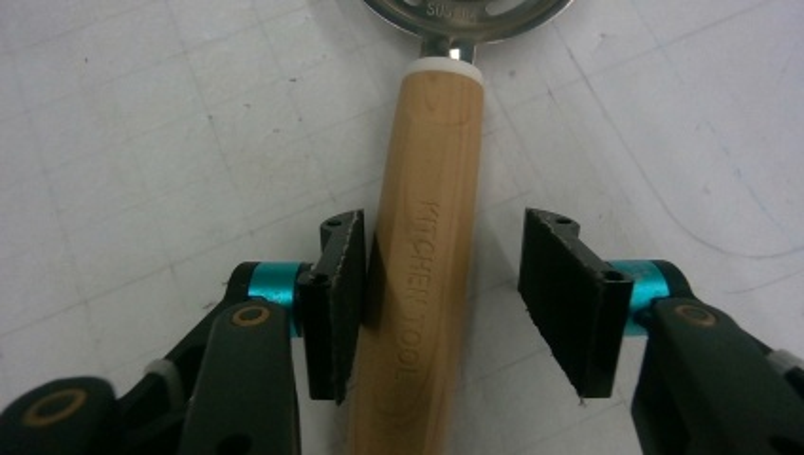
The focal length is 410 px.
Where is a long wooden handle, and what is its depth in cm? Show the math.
Pixel: (412, 332)
Edge pixels: (371, 253), (467, 265)
Size in pixels = √((467 − 371)² + (265 − 253)²) = 97 px
Physical size ≈ 2.2 cm
Distance from the camera = focal length × physical size ÷ size in pixels = 410 × 2.2 ÷ 97 = 9.3 cm
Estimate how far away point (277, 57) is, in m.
0.121
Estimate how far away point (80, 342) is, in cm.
10.8
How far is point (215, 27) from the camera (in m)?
0.123
